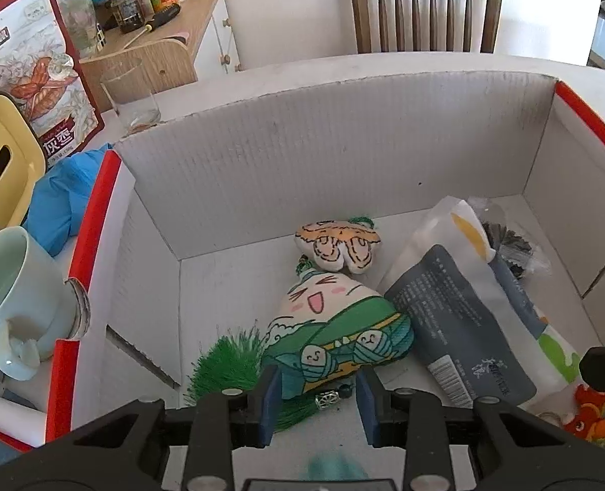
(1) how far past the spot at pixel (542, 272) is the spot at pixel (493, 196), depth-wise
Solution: The difference in camera distance, the spot at pixel (493, 196) minus the spot at pixel (542, 272), is 4.2 centimeters.
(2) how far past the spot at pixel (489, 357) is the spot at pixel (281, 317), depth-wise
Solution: The difference in camera distance, the spot at pixel (281, 317) minus the spot at pixel (489, 357), is 3.4 centimeters.
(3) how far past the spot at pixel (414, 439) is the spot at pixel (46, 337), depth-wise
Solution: The difference in camera distance, the spot at pixel (46, 337) minus the spot at pixel (414, 439), is 14.4 centimeters.
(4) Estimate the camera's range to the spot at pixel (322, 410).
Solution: The spot at pixel (322, 410) is at a depth of 19.1 centimeters.
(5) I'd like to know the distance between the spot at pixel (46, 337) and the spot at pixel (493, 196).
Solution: The Euclidean distance from the spot at pixel (46, 337) to the spot at pixel (493, 196) measures 34.3 centimeters.
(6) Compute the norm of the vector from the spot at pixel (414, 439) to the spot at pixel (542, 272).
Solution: The spot at pixel (414, 439) and the spot at pixel (542, 272) are 20.8 centimeters apart.
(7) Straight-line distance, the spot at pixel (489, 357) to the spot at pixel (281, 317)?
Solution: A string stretched from the spot at pixel (489, 357) to the spot at pixel (281, 317) would measure 10.6 centimeters.
